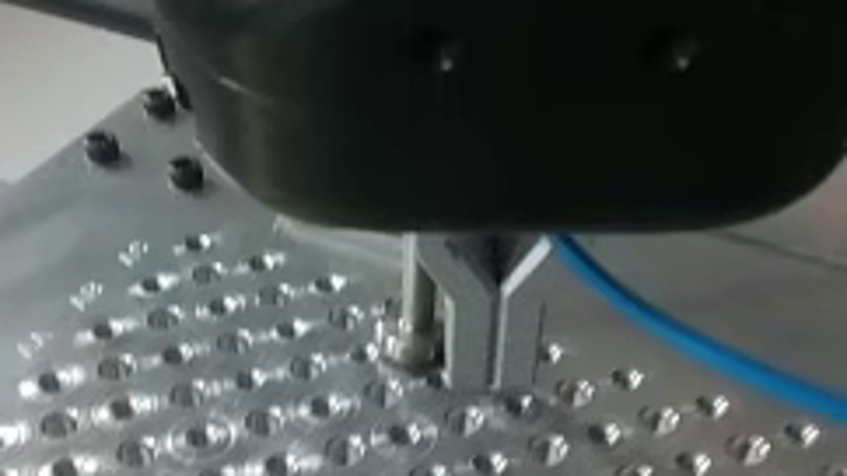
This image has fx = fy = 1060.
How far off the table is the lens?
The lens's height over the table is 17.6 centimetres.

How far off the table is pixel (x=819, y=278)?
Relative to the table, the height of pixel (x=819, y=278) is 0.0 centimetres.

